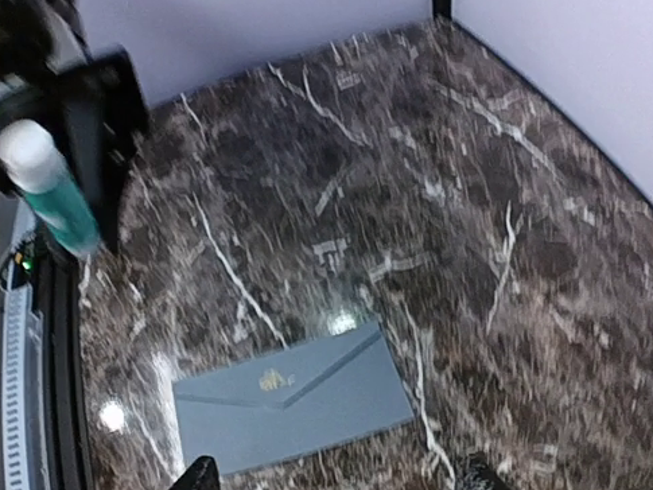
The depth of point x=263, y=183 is 23.3 inches.
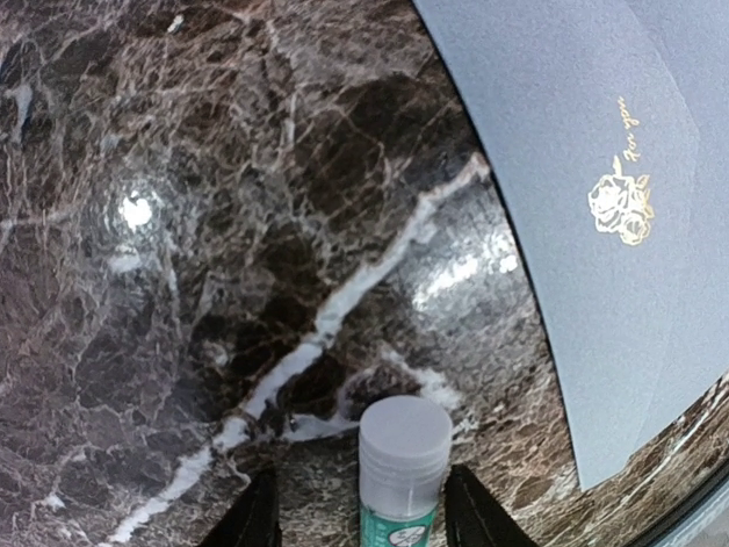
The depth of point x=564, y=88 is 2.7 inches.
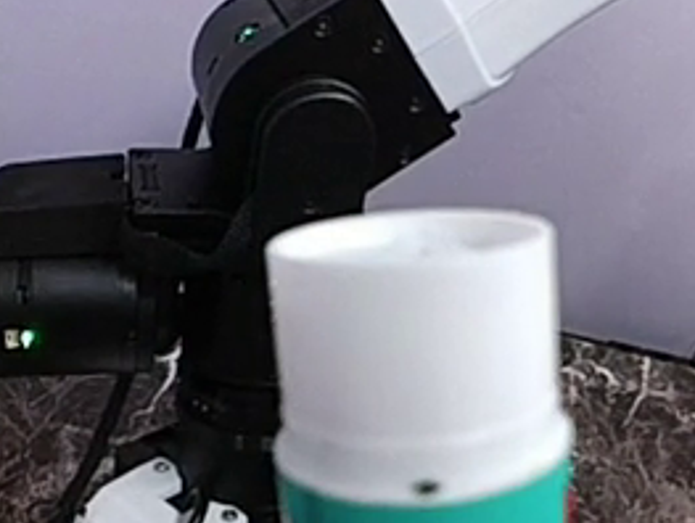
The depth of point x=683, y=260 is 27.0 inches.
